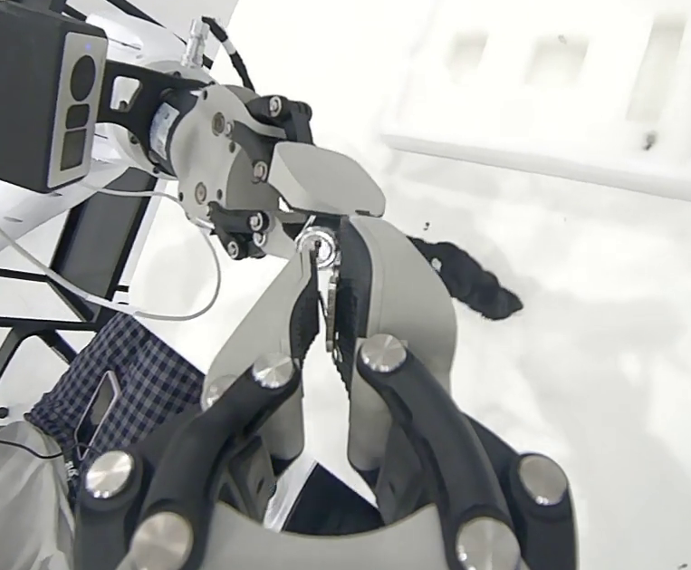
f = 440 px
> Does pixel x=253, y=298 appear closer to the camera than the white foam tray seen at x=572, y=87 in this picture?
No
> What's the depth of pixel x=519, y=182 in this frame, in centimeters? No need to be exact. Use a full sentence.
The camera is separated from pixel x=519, y=182 by 43 cm.
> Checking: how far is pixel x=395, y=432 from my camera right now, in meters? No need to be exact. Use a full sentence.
Measured from the camera, pixel x=395, y=432 is 0.09 m away.
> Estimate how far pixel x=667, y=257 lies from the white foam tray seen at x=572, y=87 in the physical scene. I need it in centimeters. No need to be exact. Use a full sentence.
The direct distance between the white foam tray seen at x=572, y=87 and pixel x=667, y=257 works out to 17 cm.
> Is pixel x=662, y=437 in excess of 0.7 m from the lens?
No
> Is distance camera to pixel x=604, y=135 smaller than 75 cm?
Yes
